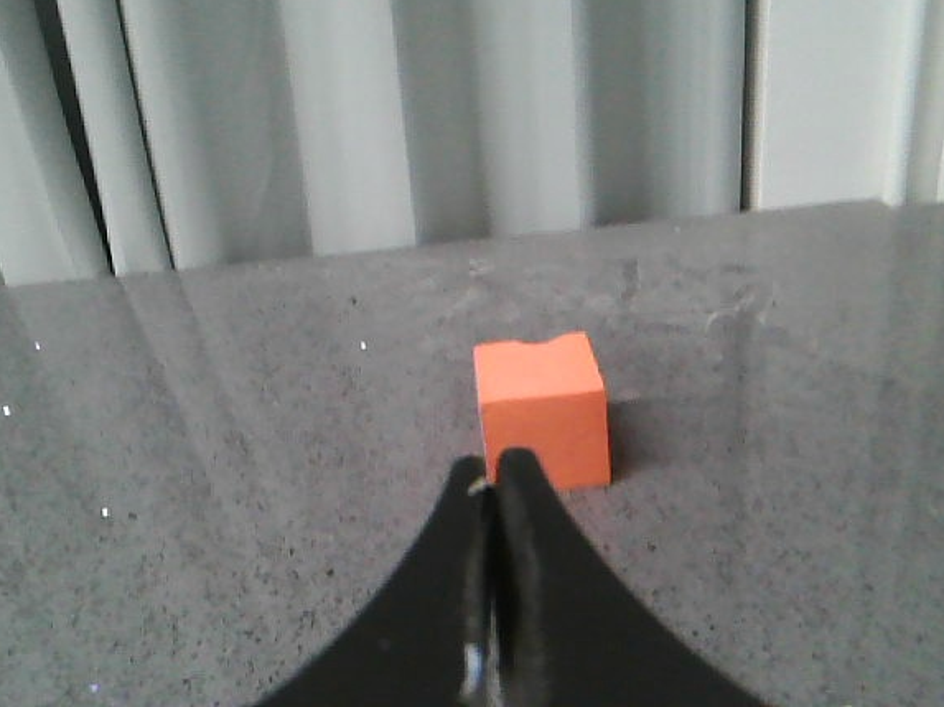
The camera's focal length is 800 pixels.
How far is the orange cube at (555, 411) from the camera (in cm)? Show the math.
True size ≈ 5.9 cm
Edge pixels: (482, 421), (605, 406)
Size in the image = √((605 − 482)² + (421 − 406)²) = 124 px
Distance from the camera = focal length × true size ÷ size in the image = 800 × 5.9 ÷ 124 = 38.1 cm
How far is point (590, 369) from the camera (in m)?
0.394
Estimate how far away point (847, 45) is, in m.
0.650
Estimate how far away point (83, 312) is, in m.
0.705
